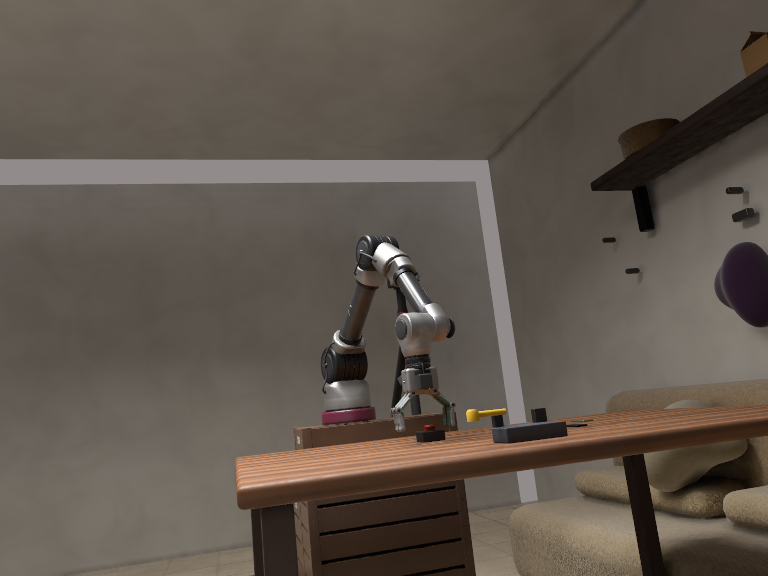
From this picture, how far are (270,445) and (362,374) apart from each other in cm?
291.6

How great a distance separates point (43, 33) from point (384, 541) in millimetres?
2841

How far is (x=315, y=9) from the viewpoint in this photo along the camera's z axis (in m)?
2.980

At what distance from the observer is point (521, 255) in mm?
4614

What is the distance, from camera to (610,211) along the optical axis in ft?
11.582

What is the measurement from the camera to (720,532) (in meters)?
2.055

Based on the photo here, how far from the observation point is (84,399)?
14.436ft

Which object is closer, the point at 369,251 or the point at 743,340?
the point at 369,251

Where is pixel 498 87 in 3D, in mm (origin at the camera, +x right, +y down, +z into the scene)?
(744, -1304, 3920)

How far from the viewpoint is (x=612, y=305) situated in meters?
3.558

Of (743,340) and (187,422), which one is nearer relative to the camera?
(743,340)

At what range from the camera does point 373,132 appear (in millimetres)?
4368

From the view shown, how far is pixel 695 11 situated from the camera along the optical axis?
9.294 feet

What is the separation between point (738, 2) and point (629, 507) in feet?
7.332

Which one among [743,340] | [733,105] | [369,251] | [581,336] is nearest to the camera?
[369,251]

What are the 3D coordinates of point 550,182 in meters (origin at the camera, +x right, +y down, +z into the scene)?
(1.147, -0.727, 4.155)

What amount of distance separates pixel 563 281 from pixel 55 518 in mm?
3866

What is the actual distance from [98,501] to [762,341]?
422.4 centimetres

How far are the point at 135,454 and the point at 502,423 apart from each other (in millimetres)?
3903

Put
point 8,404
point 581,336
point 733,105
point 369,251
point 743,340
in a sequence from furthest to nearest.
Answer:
point 8,404 > point 581,336 > point 743,340 > point 733,105 > point 369,251

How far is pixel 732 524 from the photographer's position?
2.145 m

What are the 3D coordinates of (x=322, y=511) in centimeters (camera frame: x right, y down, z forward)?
(-18.3, 66.4, 179.1)

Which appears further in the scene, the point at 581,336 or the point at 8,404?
the point at 8,404
